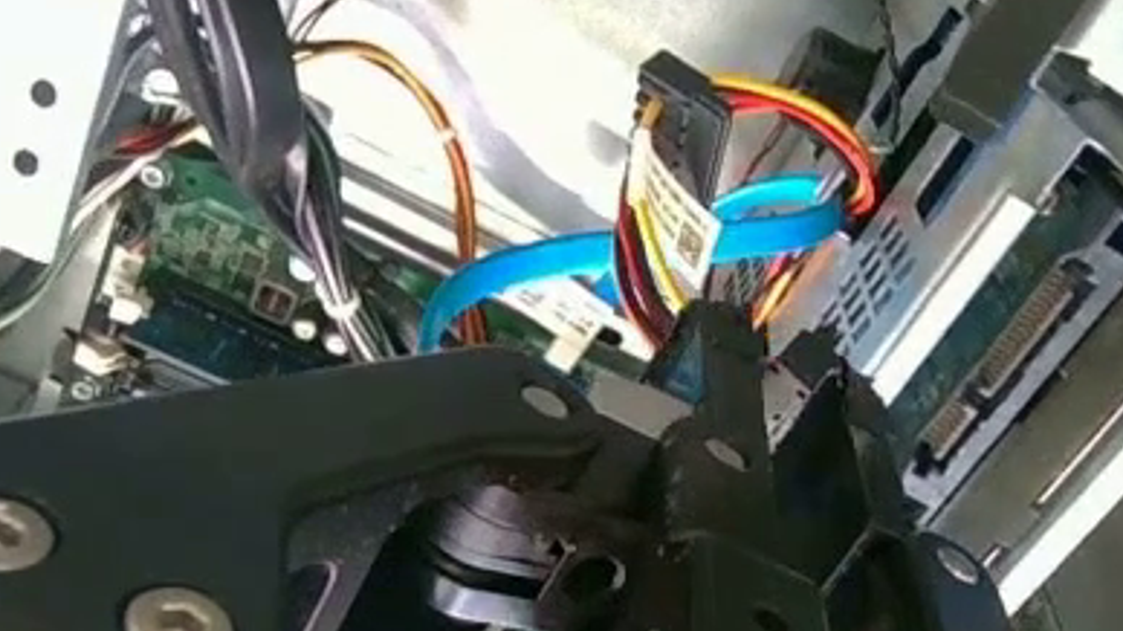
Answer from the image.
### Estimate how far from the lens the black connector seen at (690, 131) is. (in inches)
around 6.9 inches

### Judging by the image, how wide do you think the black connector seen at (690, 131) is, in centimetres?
around 1.2 centimetres

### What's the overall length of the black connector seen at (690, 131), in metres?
around 0.019 metres

